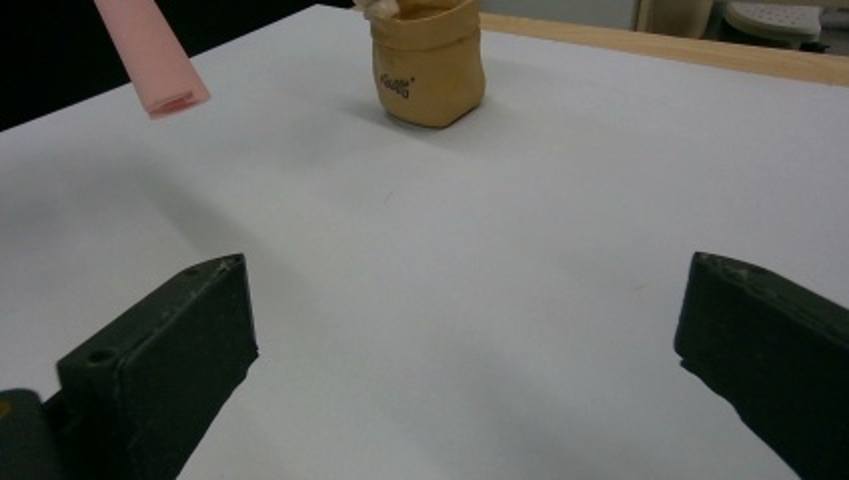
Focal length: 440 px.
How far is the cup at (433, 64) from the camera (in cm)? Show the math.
Real span ≈ 7.7 cm
Edges: (373, 64), (481, 64)
Span in pixels = 481 - 373 = 108 px
Depth = focal length × real span / span in pixels = 440 × 7.7 / 108 = 31.4 cm
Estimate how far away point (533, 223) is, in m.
0.231
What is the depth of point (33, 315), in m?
0.243
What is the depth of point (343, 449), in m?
0.161
